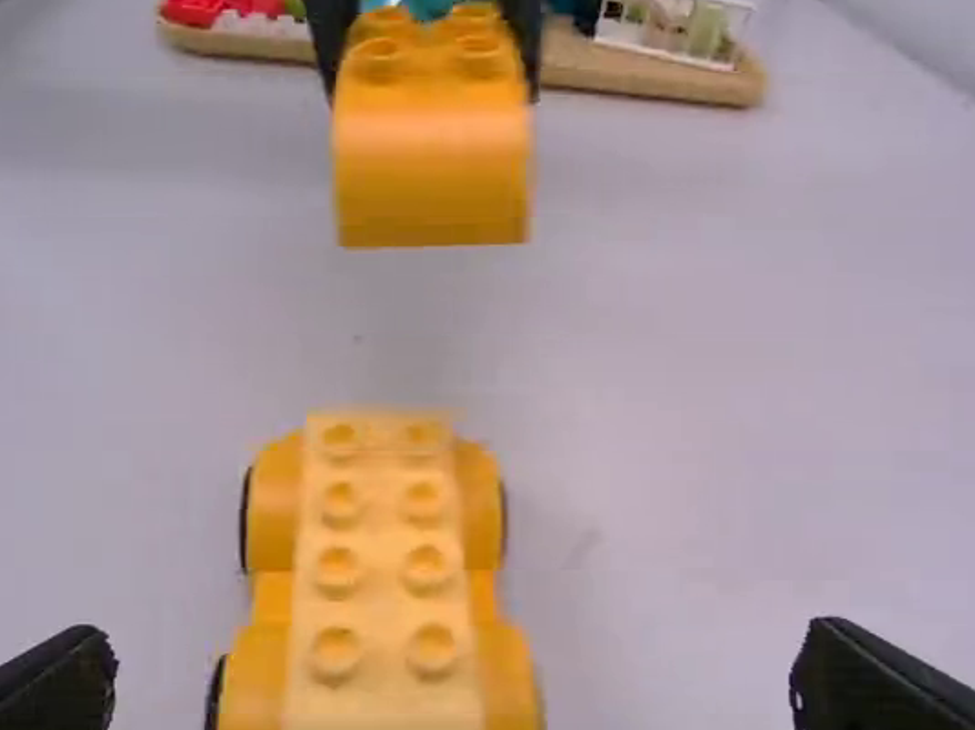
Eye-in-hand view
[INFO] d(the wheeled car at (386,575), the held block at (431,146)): 3.0 inches
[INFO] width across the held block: 1.3 inches
